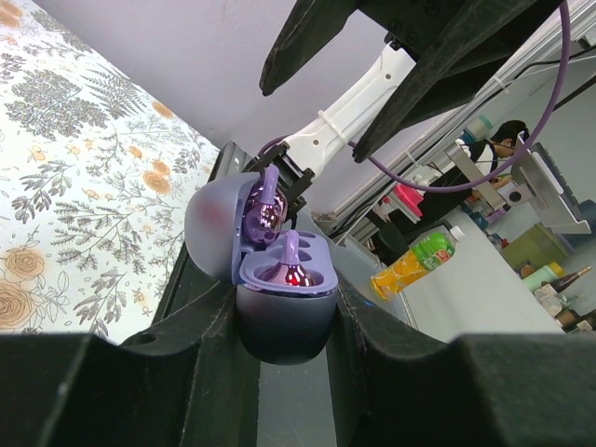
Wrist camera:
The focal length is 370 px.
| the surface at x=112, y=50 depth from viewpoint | 64.7 cm |
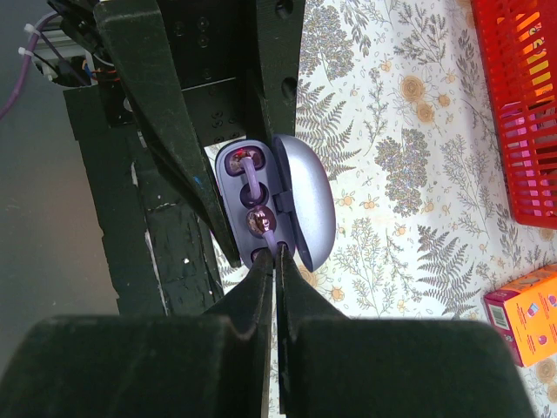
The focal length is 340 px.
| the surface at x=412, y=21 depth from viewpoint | 51.4 cm |
